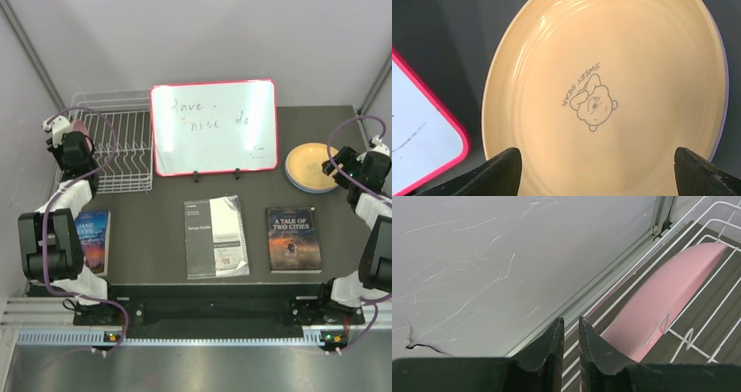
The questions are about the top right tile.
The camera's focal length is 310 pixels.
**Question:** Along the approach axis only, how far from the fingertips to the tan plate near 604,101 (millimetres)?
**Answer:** 73

